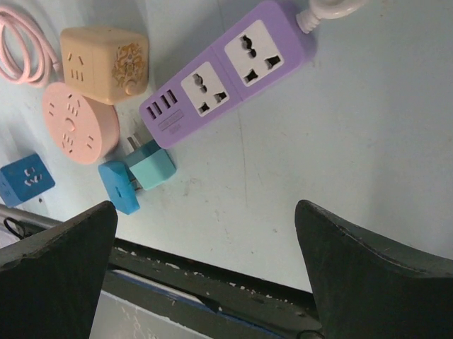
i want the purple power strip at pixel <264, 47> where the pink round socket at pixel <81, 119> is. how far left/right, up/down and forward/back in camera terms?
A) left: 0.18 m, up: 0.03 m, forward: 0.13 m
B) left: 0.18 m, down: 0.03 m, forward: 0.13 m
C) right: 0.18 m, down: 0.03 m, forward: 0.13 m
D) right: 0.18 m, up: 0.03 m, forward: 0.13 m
B) left: 0.18 m, down: 0.03 m, forward: 0.13 m
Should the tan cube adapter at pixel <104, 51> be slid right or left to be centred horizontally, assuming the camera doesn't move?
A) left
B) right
B) right
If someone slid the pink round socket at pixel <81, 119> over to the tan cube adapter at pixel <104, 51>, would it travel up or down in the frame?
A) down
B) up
B) up
